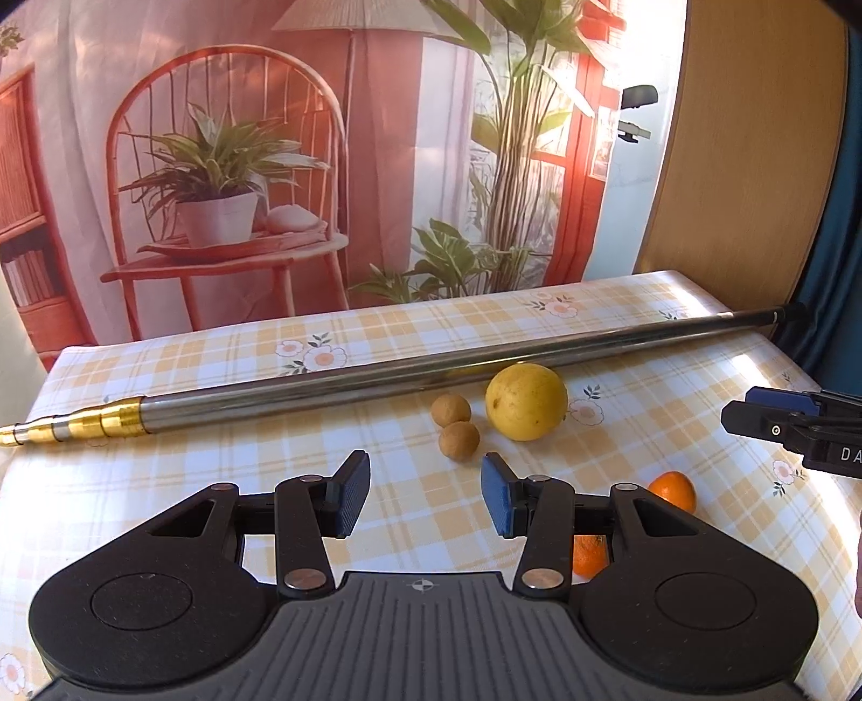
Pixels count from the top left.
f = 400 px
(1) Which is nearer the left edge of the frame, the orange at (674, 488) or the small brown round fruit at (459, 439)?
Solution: the small brown round fruit
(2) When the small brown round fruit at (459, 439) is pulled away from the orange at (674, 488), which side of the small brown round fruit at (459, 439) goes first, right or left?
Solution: left
